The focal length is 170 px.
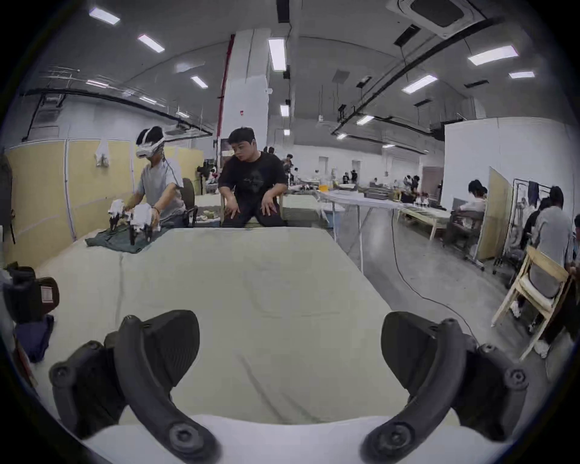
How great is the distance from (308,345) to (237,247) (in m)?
0.56

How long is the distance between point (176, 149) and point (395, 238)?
3.95 m

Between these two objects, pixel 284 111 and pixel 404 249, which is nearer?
pixel 404 249

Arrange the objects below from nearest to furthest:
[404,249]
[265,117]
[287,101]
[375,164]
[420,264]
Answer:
[420,264] < [404,249] < [265,117] < [287,101] < [375,164]

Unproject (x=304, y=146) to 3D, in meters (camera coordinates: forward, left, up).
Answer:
(8.337, -0.780, 4.554)

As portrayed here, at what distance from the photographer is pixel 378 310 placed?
40.3 centimetres

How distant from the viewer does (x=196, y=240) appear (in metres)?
0.81

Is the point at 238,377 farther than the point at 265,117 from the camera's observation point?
No

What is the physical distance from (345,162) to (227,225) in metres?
8.99

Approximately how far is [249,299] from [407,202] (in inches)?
174.76

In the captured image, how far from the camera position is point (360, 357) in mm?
273

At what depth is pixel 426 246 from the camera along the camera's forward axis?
7.033 feet

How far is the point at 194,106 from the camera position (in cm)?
659.9

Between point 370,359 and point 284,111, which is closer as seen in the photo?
point 370,359

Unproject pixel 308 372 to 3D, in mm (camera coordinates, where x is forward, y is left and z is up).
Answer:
(250, -34, -260)

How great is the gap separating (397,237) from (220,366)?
3006 millimetres

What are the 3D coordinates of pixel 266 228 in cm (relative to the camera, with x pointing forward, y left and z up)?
(103.8, 14.1, 2.3)

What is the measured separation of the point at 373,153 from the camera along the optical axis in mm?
8361

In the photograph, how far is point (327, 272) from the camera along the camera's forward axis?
1.958 ft

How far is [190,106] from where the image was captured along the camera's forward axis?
6.46 metres

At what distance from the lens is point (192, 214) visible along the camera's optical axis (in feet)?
4.50

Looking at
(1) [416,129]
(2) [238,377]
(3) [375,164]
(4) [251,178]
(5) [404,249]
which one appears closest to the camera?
(2) [238,377]

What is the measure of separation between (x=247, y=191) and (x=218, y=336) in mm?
1278
